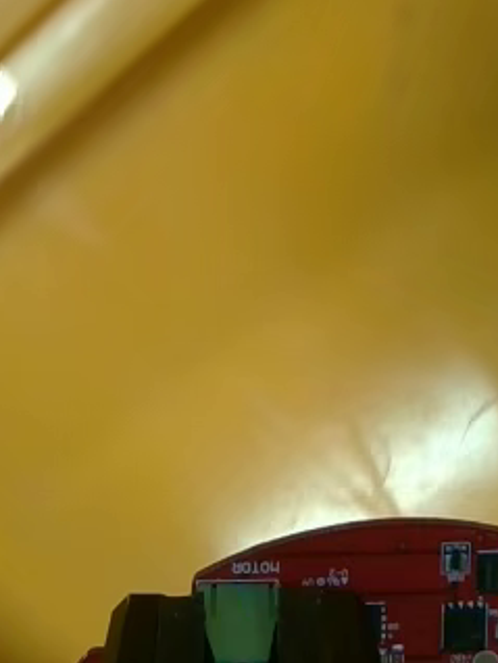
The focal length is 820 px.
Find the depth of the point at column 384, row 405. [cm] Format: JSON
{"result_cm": 25.2}
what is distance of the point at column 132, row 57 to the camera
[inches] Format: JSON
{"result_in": 7.8}
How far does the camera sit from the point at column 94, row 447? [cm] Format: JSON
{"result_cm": 25.8}
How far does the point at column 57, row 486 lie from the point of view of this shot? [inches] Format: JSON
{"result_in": 10.5}
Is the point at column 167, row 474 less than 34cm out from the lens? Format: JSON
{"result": true}
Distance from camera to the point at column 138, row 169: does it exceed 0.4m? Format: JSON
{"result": false}
